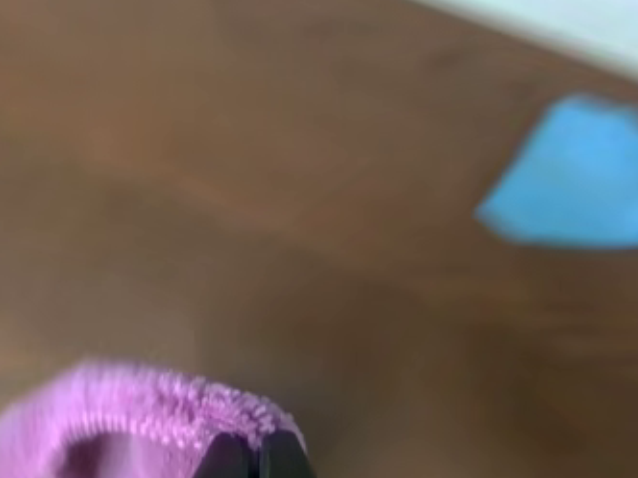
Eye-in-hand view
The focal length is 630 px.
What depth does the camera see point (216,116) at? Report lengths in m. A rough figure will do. Estimated at 0.57 m.
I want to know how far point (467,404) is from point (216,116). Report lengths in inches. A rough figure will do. Close to 13 in.
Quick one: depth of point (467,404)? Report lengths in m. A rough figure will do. Roughly 0.50 m.
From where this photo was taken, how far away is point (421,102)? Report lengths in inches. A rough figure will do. It's about 25 in away.
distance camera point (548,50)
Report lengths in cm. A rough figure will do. About 68 cm from the camera.
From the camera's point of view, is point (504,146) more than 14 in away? yes
